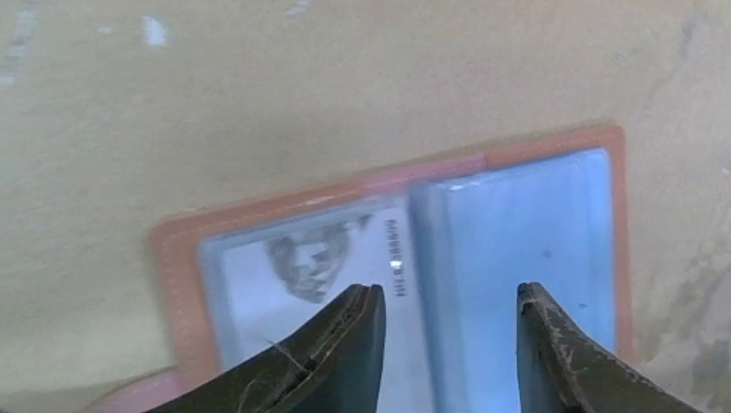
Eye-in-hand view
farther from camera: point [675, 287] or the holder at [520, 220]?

point [675, 287]

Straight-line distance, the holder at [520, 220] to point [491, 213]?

approximately 1.2 cm

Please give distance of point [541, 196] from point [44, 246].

approximately 14.4 cm

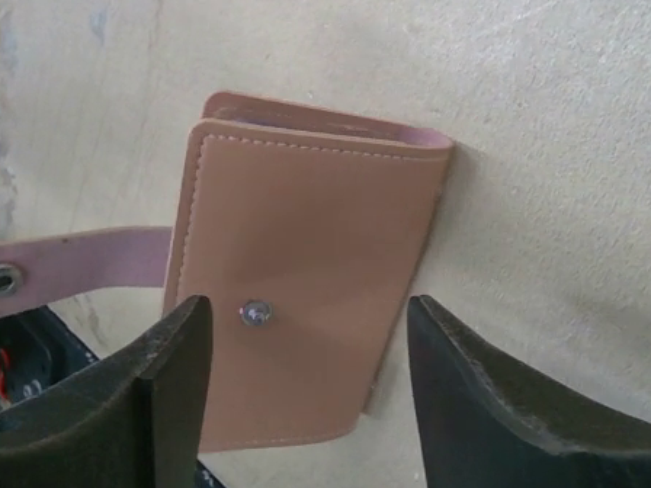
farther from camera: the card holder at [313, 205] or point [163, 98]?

point [163, 98]

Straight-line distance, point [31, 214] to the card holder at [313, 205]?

approximately 28.4 cm

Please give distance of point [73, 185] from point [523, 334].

approximately 26.6 cm

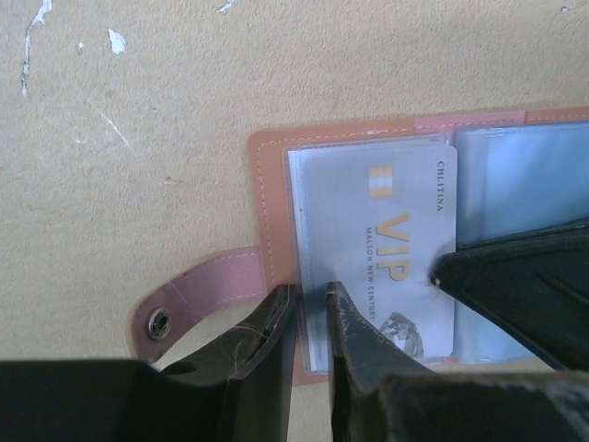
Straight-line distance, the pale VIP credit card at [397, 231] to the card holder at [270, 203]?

approximately 4.9 cm

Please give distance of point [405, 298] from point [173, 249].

approximately 9.0 cm

